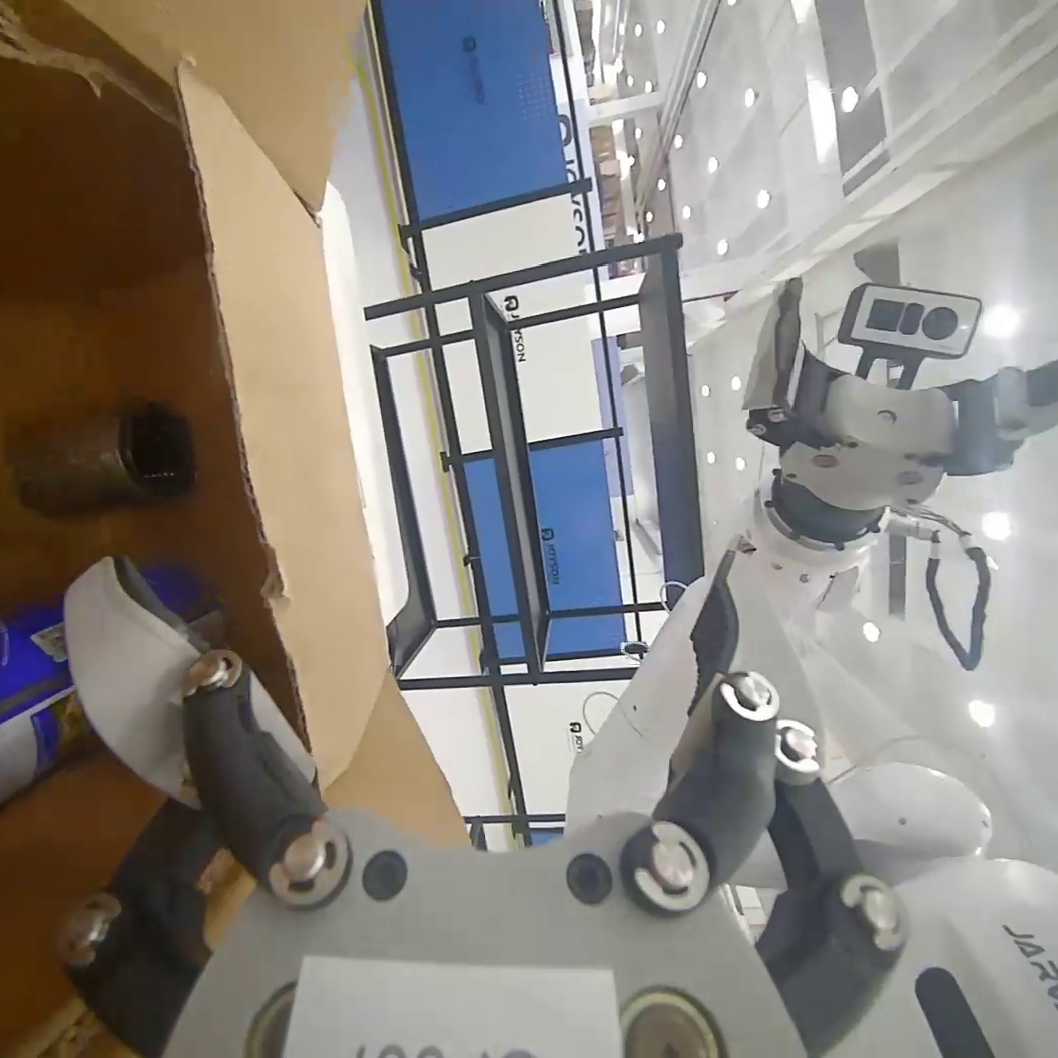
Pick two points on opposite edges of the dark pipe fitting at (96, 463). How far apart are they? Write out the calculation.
Physical span ≈ 7.6 cm
Endpoints: (16, 483), (195, 440)
Span in pixels = sqrt((195 - 16)^2 + (483 - 440)^2) = 184 px
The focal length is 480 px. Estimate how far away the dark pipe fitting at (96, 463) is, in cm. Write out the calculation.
Depth = focal length * physical span / span in pixels = 480 * 7.6 / 184 = 19.8 cm
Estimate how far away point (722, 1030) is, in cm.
4.2
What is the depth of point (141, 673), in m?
0.092
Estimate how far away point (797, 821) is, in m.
0.073
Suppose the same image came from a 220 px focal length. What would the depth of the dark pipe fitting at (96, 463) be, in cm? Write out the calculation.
Depth = focal length * physical span / span in pixels = 220 * 7.6 / 184 = 9.1 cm
